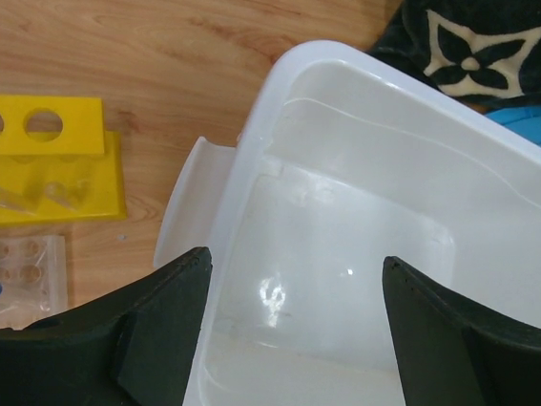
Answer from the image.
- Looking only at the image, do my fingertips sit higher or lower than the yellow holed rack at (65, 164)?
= lower
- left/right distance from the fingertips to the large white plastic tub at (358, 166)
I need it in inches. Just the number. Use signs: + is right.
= 2.2
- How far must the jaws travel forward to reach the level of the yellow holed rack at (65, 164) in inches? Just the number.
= 5.5
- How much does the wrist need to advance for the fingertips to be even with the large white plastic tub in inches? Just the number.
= 7.3
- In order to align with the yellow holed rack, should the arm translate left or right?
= left
